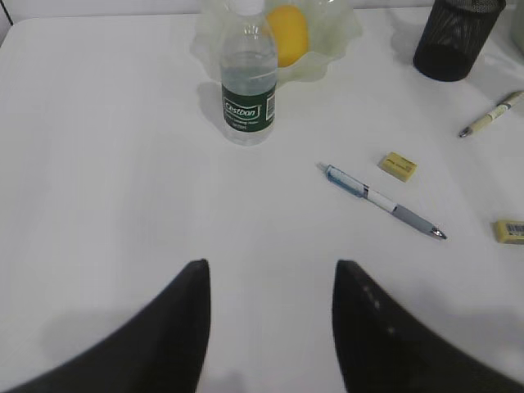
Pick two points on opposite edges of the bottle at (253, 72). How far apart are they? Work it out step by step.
True size ≈ 5.5 cm
Edges: (221, 72), (276, 72)
Apparent size = 276 - 221 = 55 px
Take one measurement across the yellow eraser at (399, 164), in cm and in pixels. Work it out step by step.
True size ≈ 2.4 cm
Edges: (393, 175), (403, 157)
Apparent size = sqrt((403 - 393)^2 + (175 - 157)^2) = 21 px
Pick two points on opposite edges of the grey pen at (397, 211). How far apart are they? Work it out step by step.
True size ≈ 15.0 cm
Edges: (317, 165), (445, 238)
Apparent size = sqrt((445 - 317)^2 + (238 - 165)^2) = 147 px
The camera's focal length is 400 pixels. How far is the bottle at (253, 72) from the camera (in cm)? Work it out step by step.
Distance = focal length * true size / apparent size = 400 * 5.5 / 55 = 40.0 cm
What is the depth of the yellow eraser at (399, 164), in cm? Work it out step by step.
Distance = focal length * true size / apparent size = 400 * 2.4 / 21 = 45.7 cm
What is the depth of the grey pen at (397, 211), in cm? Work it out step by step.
Distance = focal length * true size / apparent size = 400 * 15.0 / 147 = 40.8 cm
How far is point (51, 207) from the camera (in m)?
0.413
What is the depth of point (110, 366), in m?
0.067
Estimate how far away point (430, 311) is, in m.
0.357
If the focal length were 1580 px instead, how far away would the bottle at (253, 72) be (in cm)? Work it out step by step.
Distance = focal length * true size / apparent size = 1580 * 5.5 / 55 = 158.0 cm
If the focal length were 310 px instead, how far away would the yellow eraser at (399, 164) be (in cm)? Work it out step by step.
Distance = focal length * true size / apparent size = 310 * 2.4 / 21 = 35.4 cm
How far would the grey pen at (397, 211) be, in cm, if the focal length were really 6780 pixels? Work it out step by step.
Distance = focal length * true size / apparent size = 6780 * 15.0 / 147 = 691.8 cm
